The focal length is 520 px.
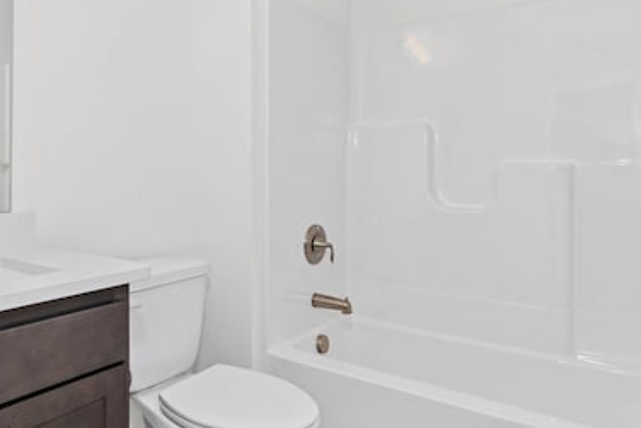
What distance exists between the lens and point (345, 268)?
261cm

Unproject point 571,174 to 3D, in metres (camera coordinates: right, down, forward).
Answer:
(0.96, -0.16, 2.15)

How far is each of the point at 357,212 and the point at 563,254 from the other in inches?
35.1

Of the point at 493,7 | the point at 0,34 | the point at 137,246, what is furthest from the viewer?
the point at 493,7

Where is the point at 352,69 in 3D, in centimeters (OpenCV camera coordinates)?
(15, -72, 259)

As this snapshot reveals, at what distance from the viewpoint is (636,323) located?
6.79ft

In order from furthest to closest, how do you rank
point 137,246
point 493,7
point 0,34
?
point 493,7 > point 137,246 > point 0,34

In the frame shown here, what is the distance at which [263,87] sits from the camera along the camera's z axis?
6.39ft

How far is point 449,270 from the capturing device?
2407 mm

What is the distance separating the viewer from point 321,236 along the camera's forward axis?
2348 millimetres

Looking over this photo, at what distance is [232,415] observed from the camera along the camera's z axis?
4.61 feet

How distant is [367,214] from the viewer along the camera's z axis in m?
2.58

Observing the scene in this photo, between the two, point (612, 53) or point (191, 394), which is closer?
point (191, 394)

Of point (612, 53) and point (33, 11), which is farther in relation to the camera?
point (612, 53)

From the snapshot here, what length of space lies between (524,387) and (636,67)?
1.28 metres

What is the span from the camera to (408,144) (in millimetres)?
2470

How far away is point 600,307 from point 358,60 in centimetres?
146

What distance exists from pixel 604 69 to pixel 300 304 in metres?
1.48

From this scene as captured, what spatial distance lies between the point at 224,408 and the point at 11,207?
853 mm

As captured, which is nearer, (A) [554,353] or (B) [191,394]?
(B) [191,394]

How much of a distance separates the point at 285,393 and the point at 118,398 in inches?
20.5

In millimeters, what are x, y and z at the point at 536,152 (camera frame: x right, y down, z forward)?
(854, -253, 2214)

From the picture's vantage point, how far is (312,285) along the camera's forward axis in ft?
7.60
